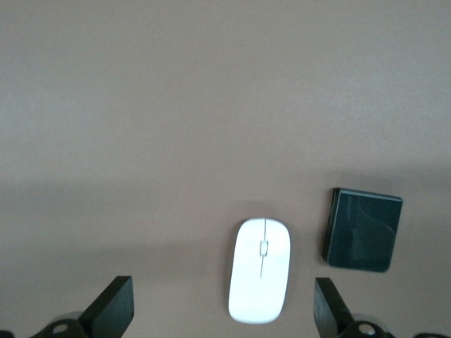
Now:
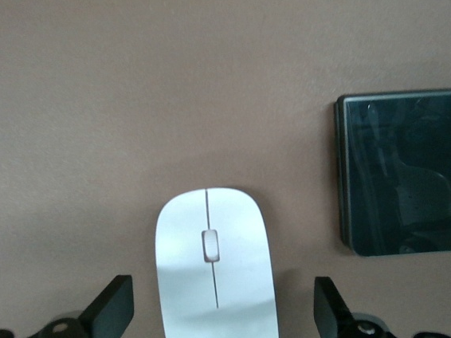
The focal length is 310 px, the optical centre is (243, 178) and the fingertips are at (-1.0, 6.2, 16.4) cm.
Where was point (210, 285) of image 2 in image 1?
[259, 267]
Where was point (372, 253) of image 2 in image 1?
[336, 266]
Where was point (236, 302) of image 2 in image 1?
[269, 277]
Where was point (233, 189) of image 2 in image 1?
[278, 221]
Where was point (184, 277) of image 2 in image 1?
[248, 260]
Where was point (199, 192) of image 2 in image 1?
[262, 219]
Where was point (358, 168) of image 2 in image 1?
[339, 225]
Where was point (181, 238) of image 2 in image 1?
[249, 241]
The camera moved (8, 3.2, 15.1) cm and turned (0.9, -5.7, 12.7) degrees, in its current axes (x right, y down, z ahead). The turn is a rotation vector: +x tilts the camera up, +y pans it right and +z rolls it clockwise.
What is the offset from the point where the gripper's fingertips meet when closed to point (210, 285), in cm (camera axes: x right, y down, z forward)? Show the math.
Match in image 1: (259, 267)
Lens distortion: small
Without the rotation = (259, 267) rotated by (-0.9, 5.7, -12.7) degrees = (310, 264)
Shift in x = 310 − 210 = 100 px
Pixels from centre = 310 − 243 = 67 px
Depth = (focal length × move right − pixels from centre × move ahead) ÷ shift = (310 × 8 − 67 × 15.1) ÷ 100 = (2480 − 1011.7) ÷ 100 = 1468.3 ÷ 100 = 14.7 cm
Right of the camera = (x − centre x) × depth ÷ focal length = (210 − 243) × 14.7 ÷ 310 = -1.6 cm
Down from the camera = (y − centre y) × depth ÷ focal length = (285 − 178) × 14.7 ÷ 310 = 5.1 cm
From the fingertips = (right, down, depth) − fingertips = (-1.6, 5.1, 14.7) − (-1.0, 6.2, 16.4) = (-0.6, -1.1, -1.7) cm
If I closed now, would that point be between the fingertips? maybe
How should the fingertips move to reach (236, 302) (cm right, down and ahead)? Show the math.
Match in image 1: (269, 277)
Lens distortion: small
Without the rotation = (269, 277) rotated by (-0.9, 5.7, -12.7) degrees = (323, 272)
Shift in x = 323 − 236 = 87 px
Pixels from centre = 323 − 243 = 80 px
Depth = (focal length × move right − pixels from centre × move ahead) ÷ shift = (310 × 8 − 80 × 15.1) ÷ 87 = (2480 − 1208) ÷ 87 = 1272 ÷ 87 = 14.6 cm
Right of the camera = (x − centre x) × depth ÷ focal length = (236 − 243) × 14.6 ÷ 310 = -0.3 cm
Down from the camera = (y − centre y) × depth ÷ focal length = (302 − 178) × 14.6 ÷ 310 = 5.8 cm
From the fingertips = (right, down, depth) − fingertips = (-0.3, 5.8, 14.6) − (-1.0, 6.2, 16.4) = (0.7, -0.4, -1.8) cm
If I closed now, would that point be between the fingertips? yes
